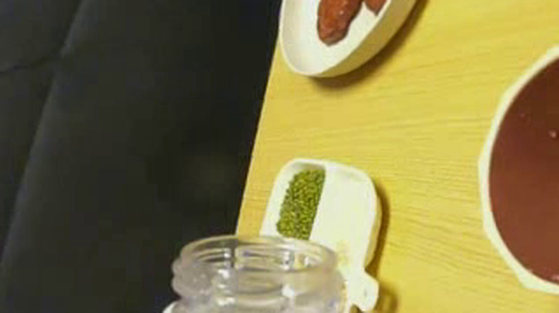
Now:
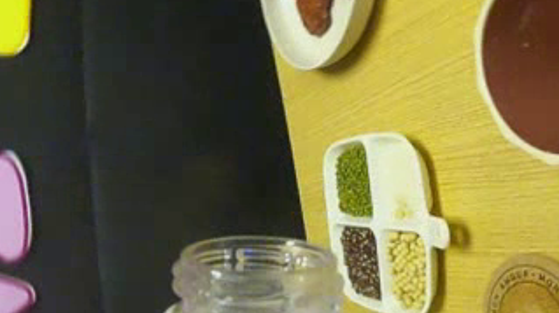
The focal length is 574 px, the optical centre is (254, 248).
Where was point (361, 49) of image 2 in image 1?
[366, 73]
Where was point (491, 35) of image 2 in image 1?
[519, 107]
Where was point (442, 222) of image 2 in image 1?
[374, 283]
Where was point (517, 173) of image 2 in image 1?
[472, 263]
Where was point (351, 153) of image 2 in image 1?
[310, 175]
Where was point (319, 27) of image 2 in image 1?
[332, 35]
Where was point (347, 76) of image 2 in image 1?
[340, 95]
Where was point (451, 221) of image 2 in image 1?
[383, 285]
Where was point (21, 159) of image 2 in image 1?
out of view
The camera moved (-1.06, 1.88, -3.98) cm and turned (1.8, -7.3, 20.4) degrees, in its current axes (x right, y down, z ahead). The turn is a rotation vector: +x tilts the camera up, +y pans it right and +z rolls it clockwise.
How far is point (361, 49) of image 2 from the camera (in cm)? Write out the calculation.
Match in image 1: (366, 73)
Lens distortion: too large to triangulate
Depth ≈ 46.0 cm
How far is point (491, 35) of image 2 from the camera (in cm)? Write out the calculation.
Match in image 1: (519, 107)
Lens distortion: too large to triangulate
Depth ≈ 17.7 cm
